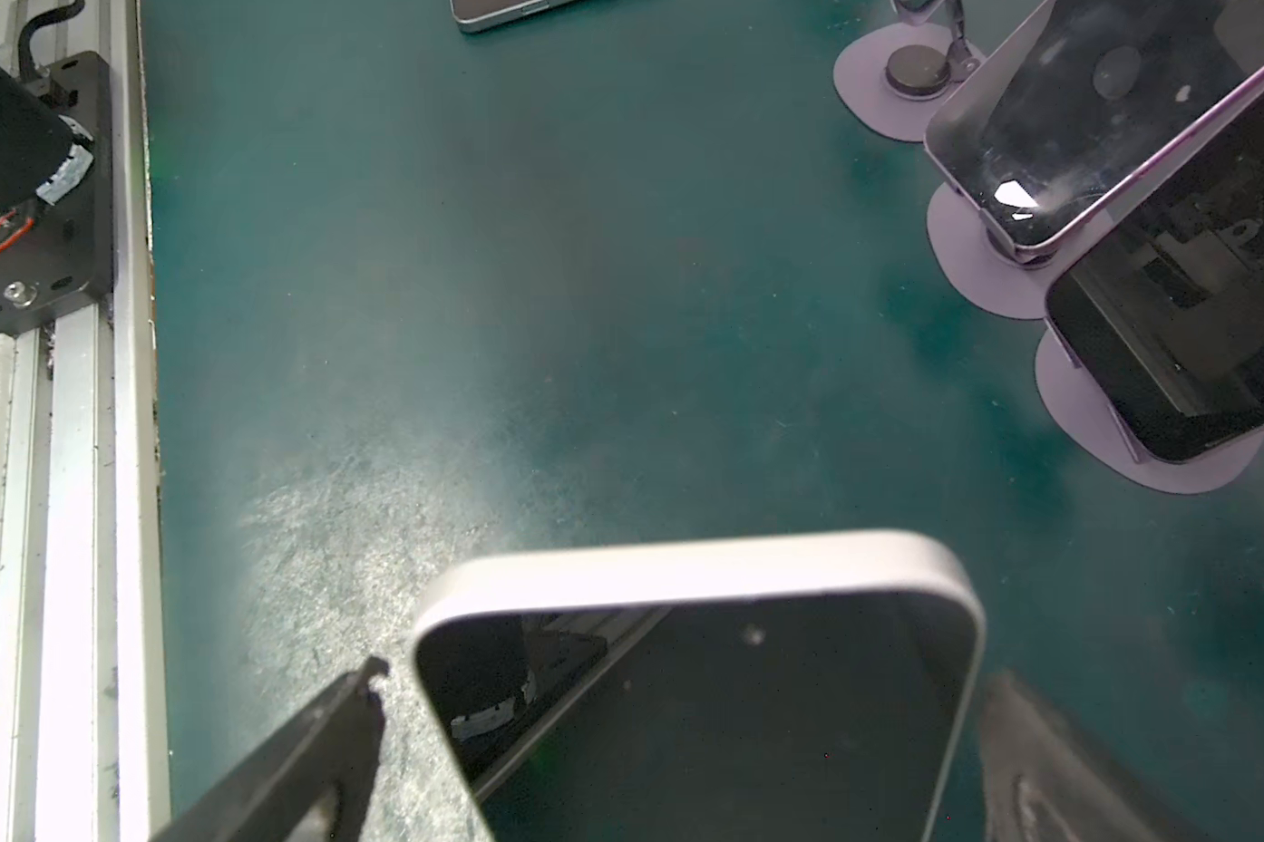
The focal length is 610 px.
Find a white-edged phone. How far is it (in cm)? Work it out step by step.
Pixel: (716, 735)
Endpoints: (438, 724), (962, 724)
Size in the image = 962 − 438 = 524 px
Physical size ≈ 7.0 cm
Distance = focal length × physical size / size in the image = 610 × 7.0 / 524 = 8.1 cm
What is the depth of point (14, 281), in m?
0.32
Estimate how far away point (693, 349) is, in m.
0.28
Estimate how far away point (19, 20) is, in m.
0.44
